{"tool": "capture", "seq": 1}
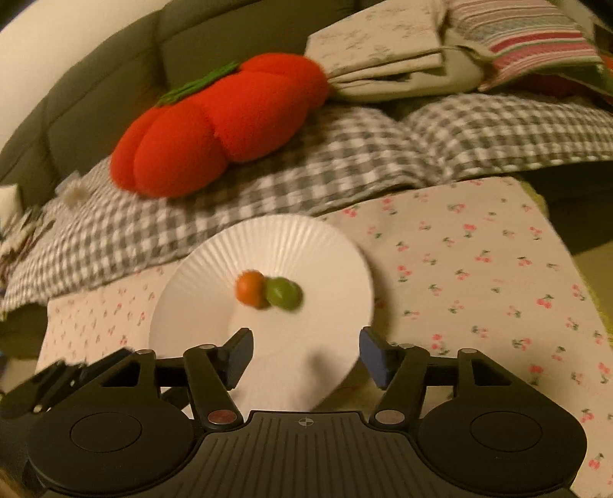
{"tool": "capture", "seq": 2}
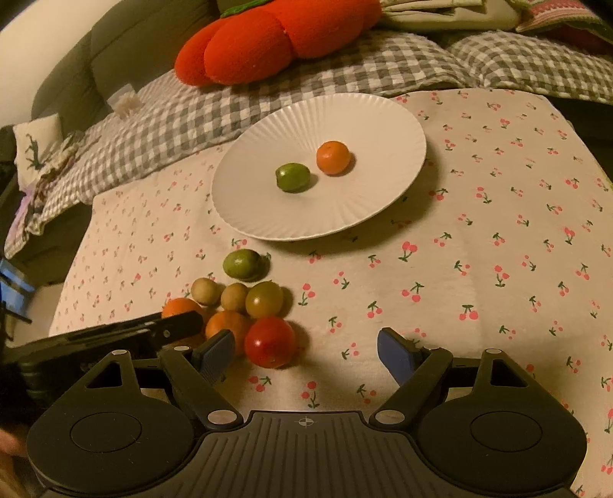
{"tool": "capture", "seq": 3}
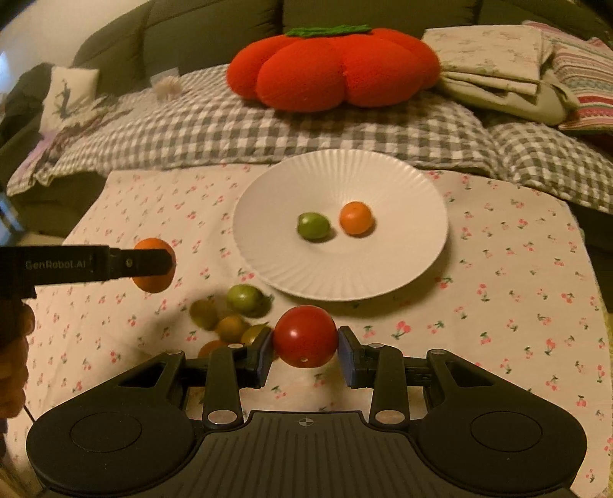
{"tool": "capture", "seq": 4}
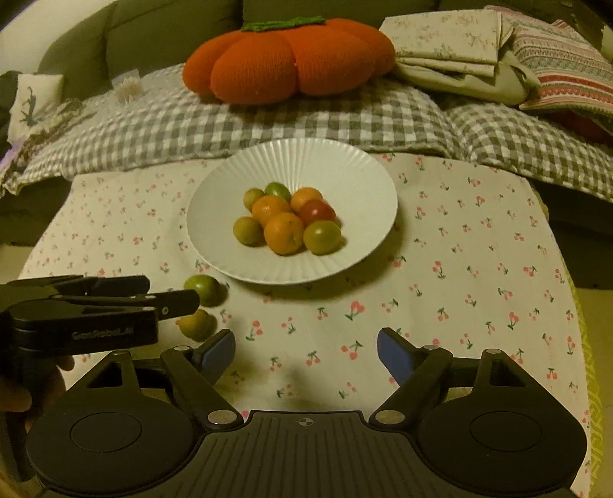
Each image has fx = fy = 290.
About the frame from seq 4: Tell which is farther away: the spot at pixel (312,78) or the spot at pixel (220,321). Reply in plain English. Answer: Of the spot at pixel (312,78) and the spot at pixel (220,321), the more remote from the camera is the spot at pixel (312,78).
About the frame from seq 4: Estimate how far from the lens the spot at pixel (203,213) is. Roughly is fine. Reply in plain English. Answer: The spot at pixel (203,213) is at a depth of 28 centimeters.
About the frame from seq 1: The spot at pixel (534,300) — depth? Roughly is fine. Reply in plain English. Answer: From the lens, the spot at pixel (534,300) is about 20 centimeters away.
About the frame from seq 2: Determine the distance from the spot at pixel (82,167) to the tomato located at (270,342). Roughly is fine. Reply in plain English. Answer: Measured point to point, the spot at pixel (82,167) and the tomato located at (270,342) are 64 centimeters apart.
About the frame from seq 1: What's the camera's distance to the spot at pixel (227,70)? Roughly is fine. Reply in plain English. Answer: Judging by eye, the spot at pixel (227,70) is 33 centimeters from the camera.
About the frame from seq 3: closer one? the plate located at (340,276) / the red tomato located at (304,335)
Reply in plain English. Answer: Looking at the plate located at (340,276) and the red tomato located at (304,335), the camera sits closer to the red tomato.
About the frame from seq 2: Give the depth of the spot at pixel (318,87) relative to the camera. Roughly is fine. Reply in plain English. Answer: The distance between the lens and the spot at pixel (318,87) is 33 centimeters.
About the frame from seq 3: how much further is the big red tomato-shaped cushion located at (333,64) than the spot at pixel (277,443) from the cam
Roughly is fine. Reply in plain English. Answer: Along the optical axis, the big red tomato-shaped cushion located at (333,64) lies beyond the spot at pixel (277,443) by 26 centimeters.
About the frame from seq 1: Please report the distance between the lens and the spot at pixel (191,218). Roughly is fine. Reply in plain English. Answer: Seen from the camera, the spot at pixel (191,218) lies at a depth of 35 centimeters.
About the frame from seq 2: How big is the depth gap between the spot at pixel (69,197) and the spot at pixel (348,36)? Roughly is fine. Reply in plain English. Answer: The depth of the spot at pixel (69,197) exceeds that of the spot at pixel (348,36) by 20 centimeters.
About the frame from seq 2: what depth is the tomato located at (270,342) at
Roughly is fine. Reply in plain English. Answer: Judging by eye, the tomato located at (270,342) is 19 centimeters from the camera.
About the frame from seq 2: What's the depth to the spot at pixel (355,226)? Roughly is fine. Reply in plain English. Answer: The camera sees the spot at pixel (355,226) at a depth of 24 centimeters.
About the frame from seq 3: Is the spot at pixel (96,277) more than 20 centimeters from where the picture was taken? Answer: no
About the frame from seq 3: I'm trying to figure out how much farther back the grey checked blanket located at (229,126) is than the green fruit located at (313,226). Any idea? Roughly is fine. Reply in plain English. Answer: Along the optical axis, the grey checked blanket located at (229,126) is offset behind the green fruit located at (313,226) by 12 centimeters.
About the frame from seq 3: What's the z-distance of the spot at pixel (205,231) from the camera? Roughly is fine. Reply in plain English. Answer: In camera coordinates, the spot at pixel (205,231) has a depth of 33 centimeters.
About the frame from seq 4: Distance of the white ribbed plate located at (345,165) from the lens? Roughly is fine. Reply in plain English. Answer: The depth at the white ribbed plate located at (345,165) is 31 centimeters.
